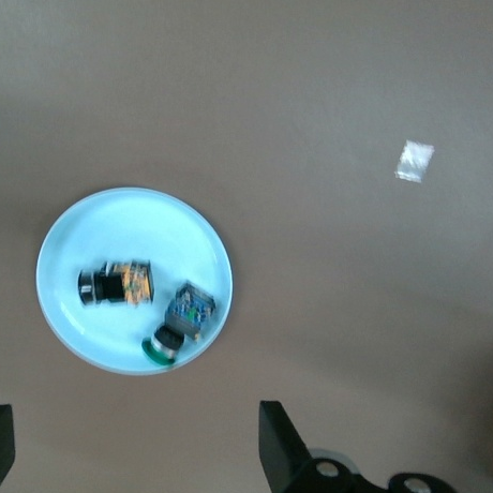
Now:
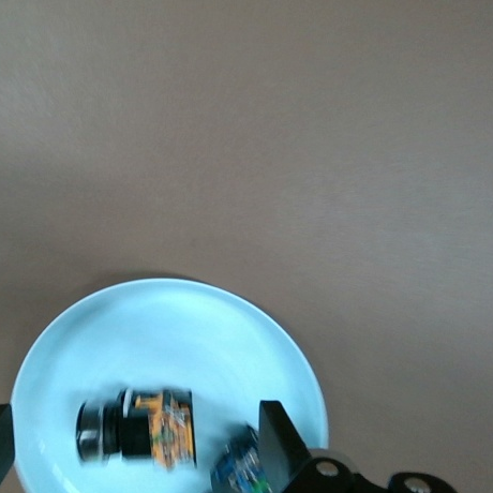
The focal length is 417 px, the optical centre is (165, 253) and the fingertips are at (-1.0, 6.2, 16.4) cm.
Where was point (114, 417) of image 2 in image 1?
[100, 277]
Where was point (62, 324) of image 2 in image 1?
[64, 221]
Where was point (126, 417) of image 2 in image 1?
[108, 276]
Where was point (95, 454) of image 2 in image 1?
[91, 300]
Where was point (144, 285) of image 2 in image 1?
[115, 193]
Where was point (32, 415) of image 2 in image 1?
[50, 282]
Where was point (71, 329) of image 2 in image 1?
[70, 224]
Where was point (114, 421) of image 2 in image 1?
[100, 279]
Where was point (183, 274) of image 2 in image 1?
[141, 185]
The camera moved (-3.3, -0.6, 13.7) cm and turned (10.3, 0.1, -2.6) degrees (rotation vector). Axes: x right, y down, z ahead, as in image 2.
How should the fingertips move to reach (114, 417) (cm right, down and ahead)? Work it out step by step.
Same point in image 1: (100, 277)
Lens distortion: small
With the camera's turn undone = (100, 277) rotated by (-10.3, -0.1, 2.6) degrees = (95, 351)
Disparity in y = 351 − 417 = -66 px
Pixels from centre = 351 − 253 = 98 px
Depth = (focal length × move down − pixels from centre × move ahead) ÷ disparity = (417 × (-0.6) − 98 × 13.7) ÷ (-66) = (-250.2 − 1342.6) ÷ (-66) = -1592.8 ÷ (-66) = 24.1 cm
Right of the camera = (x − centre x) × depth ÷ focal length = (114 − 165) × 24.1 ÷ 417 = -2.9 cm
Down from the camera = (y − centre y) × depth ÷ focal length = (417 − 253) × 24.1 ÷ 417 = 9.5 cm
From the fingertips = (right, down, depth) − fingertips = (-2.9, 9.5, 24.1) − (-1.0, 6.2, 16.4) = (-1.9, 3.3, 7.7) cm
If I closed now, would that point be between the fingertips? no
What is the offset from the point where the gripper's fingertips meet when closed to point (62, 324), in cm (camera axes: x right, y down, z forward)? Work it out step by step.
Same point in image 1: (64, 221)
Lens distortion: small
With the camera's turn undone = (64, 221) rotated by (-10.3, -0.1, 2.6) degrees = (63, 292)
Disparity in y = 292 − 324 = -32 px
Pixels from centre = 292 − 253 = 39 px
Depth = (focal length × move down − pixels from centre × move ahead) ÷ disparity = (417 × (-0.6) − 39 × 13.7) ÷ (-32) = (-250.2 − 534.3) ÷ (-32) = -784.5 ÷ (-32) = 24.5 cm
Right of the camera = (x − centre x) × depth ÷ focal length = (62 − 165) × 24.5 ÷ 417 = -6.1 cm
Down from the camera = (y − centre y) × depth ÷ focal length = (324 − 253) × 24.5 ÷ 417 = 4.2 cm
From the fingertips = (right, down, depth) − fingertips = (-6.1, 4.2, 24.5) − (-1.0, 6.2, 16.4) = (-5.1, -2.0, 8.1) cm
If I closed now, would that point be between the fingertips? no
